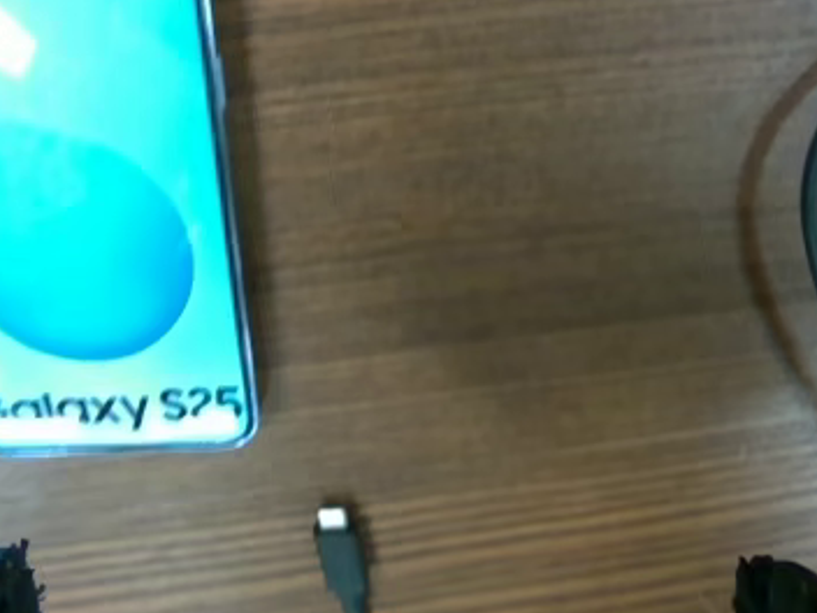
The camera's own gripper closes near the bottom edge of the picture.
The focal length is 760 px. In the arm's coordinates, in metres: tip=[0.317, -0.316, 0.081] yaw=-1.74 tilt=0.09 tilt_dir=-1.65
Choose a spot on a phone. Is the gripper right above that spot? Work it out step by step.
Phone: at (22, 29)
Going straight down, the gripper lands at: (366, 304)
Gap right in the image ~ -0.063 m
Gap up in the image ~ 0.061 m
Image right, in the arm's axes = (cos(yaw), sin(yaw)) = (cos(-1.74), sin(-1.74)) = (-0.168, -0.986)
Image up, in the arm's axes = (-sin(yaw), cos(yaw)) = (0.986, -0.168)
Move = gap right * image right + gap up * image up = -0.063 * (-0.168, -0.986) + 0.061 * (0.986, -0.168) = (0.071, 0.052) m
Target = tip + move = (0.317, -0.316) + (0.071, 0.052) = (0.388, -0.264) m
Distance to move = sqrt(0.071**2 + 0.052**2) = 0.088 m
Lined up (within 0.02 m)? 0.088 >= 0.02, so no
